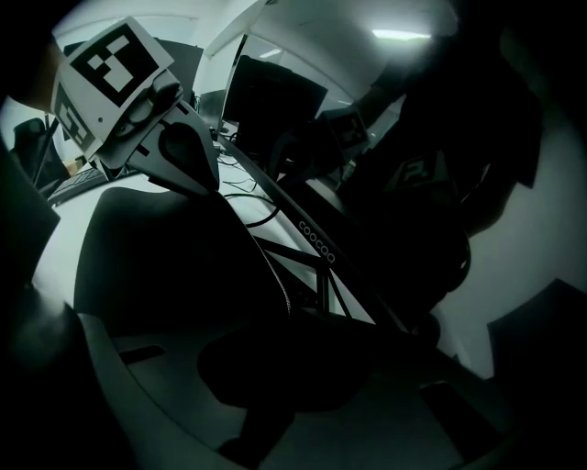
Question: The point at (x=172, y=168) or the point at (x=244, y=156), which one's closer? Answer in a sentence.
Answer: That's the point at (x=172, y=168).

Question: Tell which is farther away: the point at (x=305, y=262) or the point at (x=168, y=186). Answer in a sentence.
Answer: The point at (x=305, y=262) is farther.

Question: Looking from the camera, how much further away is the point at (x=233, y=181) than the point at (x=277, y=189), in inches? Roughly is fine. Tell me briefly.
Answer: Approximately 8 inches.

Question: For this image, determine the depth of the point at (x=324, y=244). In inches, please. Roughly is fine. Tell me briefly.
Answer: 4 inches or so.

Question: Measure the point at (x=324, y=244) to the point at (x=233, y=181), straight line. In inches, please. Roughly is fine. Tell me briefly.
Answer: Around 13 inches.

